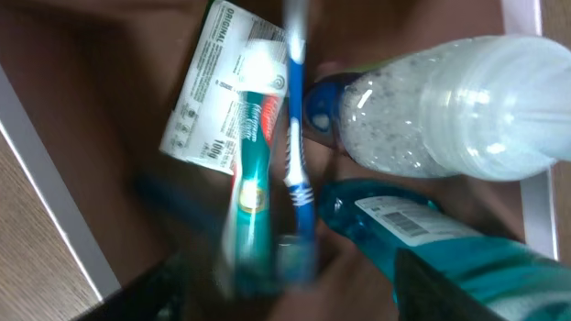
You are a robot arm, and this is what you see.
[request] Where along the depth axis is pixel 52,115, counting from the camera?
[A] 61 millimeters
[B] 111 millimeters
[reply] [B]
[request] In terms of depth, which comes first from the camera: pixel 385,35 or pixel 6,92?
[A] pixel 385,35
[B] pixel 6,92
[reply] [B]
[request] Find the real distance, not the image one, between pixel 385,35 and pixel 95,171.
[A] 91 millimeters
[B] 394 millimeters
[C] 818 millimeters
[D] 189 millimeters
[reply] [D]
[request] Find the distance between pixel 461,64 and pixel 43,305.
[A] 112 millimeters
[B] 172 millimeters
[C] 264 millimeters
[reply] [C]
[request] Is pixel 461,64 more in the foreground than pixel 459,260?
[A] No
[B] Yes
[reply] [B]
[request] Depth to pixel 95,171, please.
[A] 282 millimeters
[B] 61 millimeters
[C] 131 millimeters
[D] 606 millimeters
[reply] [C]
